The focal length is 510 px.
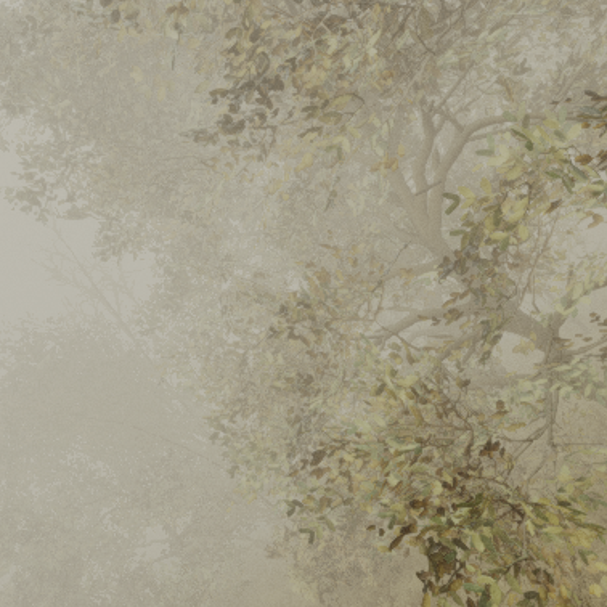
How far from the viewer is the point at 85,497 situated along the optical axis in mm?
18983

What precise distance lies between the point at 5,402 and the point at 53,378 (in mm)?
1699

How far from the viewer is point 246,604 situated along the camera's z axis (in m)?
16.3

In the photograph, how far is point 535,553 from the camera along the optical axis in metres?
4.87

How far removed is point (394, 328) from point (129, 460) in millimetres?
15477

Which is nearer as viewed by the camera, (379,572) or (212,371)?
(212,371)

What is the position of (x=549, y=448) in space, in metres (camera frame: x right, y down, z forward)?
(2.51, 1.51, 5.60)

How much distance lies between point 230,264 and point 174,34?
798 cm

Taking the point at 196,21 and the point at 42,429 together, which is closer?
the point at 196,21

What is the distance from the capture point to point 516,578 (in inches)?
176

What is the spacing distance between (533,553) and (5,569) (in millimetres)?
15778

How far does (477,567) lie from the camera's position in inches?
175

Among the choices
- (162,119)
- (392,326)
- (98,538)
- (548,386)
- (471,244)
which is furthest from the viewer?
(98,538)

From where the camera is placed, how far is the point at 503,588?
817cm

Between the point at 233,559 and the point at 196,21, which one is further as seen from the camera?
the point at 233,559

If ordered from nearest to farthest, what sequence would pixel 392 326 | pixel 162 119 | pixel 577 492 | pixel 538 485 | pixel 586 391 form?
pixel 577 492 < pixel 586 391 < pixel 392 326 < pixel 538 485 < pixel 162 119

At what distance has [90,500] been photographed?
17742 millimetres

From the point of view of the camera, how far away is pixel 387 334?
916cm

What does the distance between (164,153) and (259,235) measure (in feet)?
20.1

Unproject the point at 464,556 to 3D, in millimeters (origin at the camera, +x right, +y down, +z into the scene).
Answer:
(1291, 2074, 4353)

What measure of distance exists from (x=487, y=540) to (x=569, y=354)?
13.9 feet

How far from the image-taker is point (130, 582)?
16919mm
